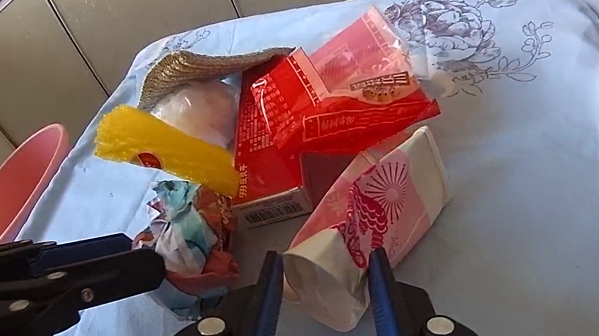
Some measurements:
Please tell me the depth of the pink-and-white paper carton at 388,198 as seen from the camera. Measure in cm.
14.2 centimetres

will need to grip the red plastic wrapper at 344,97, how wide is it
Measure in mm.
86 millimetres

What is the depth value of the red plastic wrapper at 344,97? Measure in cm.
16.5 centimetres

